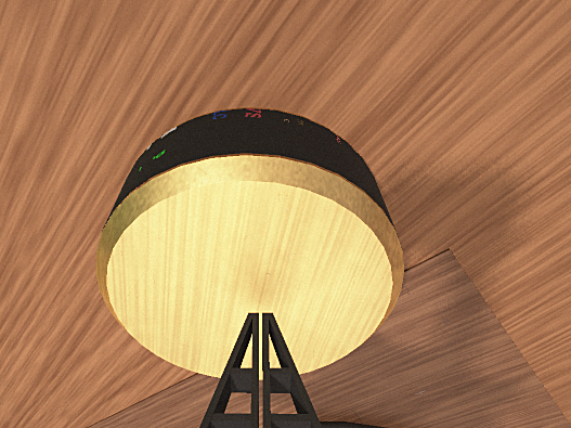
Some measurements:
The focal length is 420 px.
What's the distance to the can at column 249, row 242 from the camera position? Its depth is about 10.2 centimeters.
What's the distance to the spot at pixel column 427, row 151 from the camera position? Its depth is about 13.0 centimeters.
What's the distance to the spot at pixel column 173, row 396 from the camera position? Its depth is about 20.2 centimeters.
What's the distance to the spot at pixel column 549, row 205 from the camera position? Its depth is about 14.4 centimeters.
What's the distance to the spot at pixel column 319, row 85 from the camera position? Its depth is about 11.7 centimeters.
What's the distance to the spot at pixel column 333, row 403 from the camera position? Its depth is about 21.0 centimeters.
